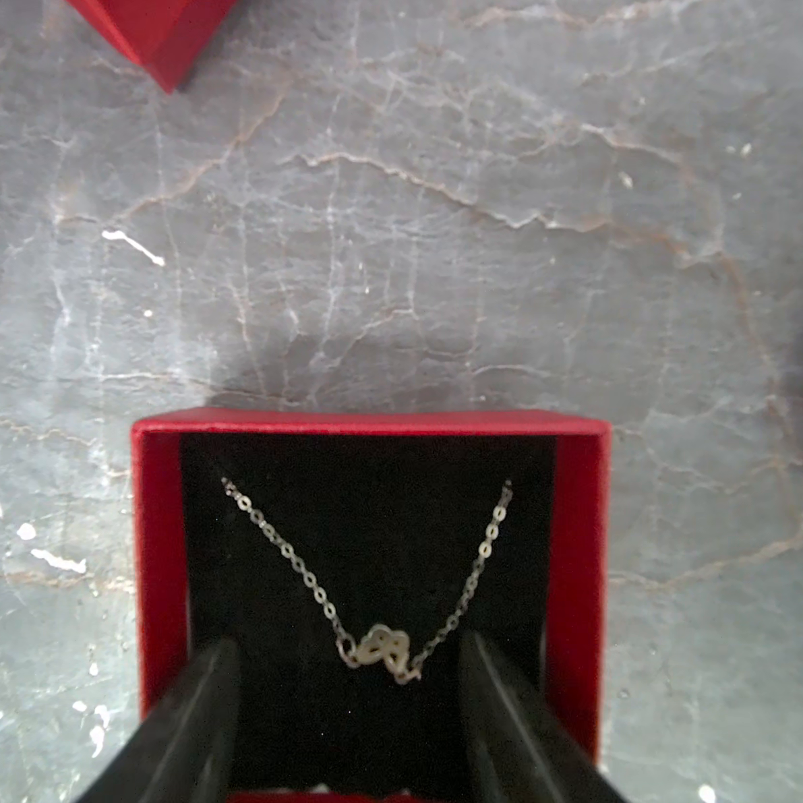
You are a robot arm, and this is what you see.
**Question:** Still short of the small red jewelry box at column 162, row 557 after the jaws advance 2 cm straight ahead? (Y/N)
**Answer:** N

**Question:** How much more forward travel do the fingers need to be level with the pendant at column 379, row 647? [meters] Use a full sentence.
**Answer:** To be level with the pendant at column 379, row 647, the gripper must still advance 0.010 m.

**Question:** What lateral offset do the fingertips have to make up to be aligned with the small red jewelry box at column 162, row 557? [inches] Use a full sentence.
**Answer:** Seen from the wrist camera, the small red jewelry box at column 162, row 557 is offset from the fingertips by 1.6 in left.

